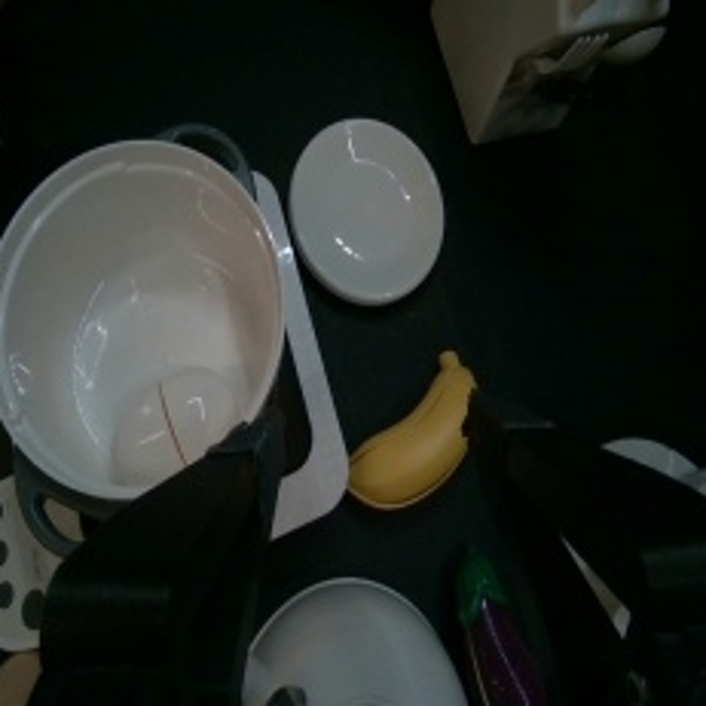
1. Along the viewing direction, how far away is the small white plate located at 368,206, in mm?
315 mm.
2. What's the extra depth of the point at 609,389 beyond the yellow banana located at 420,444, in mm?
58 mm.
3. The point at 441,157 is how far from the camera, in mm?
345 mm.
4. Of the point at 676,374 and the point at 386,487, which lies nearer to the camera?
The point at 386,487.
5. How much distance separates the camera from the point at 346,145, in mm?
323 mm.
